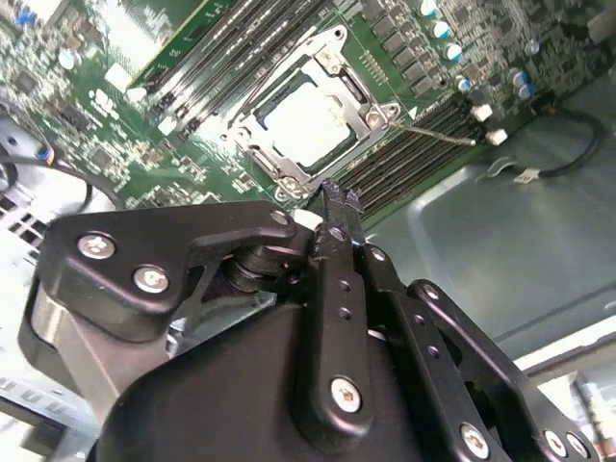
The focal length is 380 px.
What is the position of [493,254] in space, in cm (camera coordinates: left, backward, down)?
(-9.9, -20.1, 1.3)

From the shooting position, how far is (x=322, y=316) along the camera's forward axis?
0.08 m

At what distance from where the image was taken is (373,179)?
0.26 meters

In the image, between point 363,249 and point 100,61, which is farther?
point 100,61

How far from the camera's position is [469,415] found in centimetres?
7.0

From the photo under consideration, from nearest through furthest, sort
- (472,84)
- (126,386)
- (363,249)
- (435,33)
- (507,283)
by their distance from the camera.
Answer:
(126,386) < (363,249) < (507,283) < (435,33) < (472,84)

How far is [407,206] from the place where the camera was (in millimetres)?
274

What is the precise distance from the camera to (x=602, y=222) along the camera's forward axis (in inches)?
6.72

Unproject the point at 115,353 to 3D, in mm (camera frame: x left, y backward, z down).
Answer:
(33, -65, 21)

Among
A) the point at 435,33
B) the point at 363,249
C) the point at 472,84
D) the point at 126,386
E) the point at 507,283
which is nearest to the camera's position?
the point at 126,386

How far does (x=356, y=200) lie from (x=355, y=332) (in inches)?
3.51

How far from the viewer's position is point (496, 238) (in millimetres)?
207

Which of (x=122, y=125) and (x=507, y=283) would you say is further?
(x=122, y=125)

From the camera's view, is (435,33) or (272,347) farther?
(435,33)

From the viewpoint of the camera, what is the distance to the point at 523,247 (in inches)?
7.52

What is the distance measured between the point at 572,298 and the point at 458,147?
4.85 inches

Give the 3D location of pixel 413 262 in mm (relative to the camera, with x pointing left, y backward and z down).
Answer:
(-66, -234, 20)

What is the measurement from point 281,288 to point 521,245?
14.1 centimetres

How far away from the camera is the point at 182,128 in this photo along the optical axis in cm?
24.2

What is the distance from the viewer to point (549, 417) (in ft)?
0.28

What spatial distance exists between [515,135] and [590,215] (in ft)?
0.29

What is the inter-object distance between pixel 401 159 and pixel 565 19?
115 millimetres

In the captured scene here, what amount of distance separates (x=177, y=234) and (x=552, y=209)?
190mm
